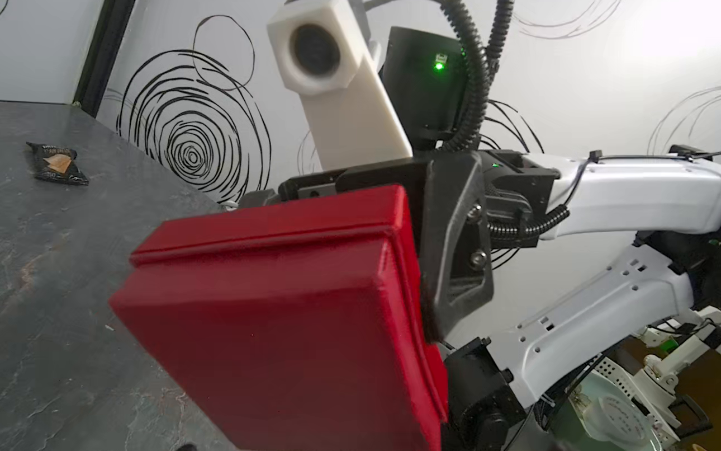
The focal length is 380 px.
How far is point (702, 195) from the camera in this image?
12.12 inches

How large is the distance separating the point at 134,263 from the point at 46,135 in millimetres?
601

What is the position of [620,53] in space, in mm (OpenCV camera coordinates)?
(408, -251, 581)

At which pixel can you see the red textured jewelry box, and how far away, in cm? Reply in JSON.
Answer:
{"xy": [292, 324], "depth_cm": 9.4}

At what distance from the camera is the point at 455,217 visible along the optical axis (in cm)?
13.8

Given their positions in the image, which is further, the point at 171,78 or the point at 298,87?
the point at 171,78

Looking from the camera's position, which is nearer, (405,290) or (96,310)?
(405,290)

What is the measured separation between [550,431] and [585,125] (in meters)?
0.52

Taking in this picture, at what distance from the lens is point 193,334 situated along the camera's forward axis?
0.346ft

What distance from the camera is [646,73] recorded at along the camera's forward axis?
0.58m

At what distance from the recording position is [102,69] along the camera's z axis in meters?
0.71

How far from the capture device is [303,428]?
4.84 inches

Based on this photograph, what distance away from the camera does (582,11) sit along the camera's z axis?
0.58 metres

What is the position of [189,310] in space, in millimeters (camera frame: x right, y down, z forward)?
(-45, 21, 100)

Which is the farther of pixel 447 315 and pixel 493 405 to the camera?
pixel 493 405

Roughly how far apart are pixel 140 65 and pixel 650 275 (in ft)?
2.76

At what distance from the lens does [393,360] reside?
94 mm

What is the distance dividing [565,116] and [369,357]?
650 mm
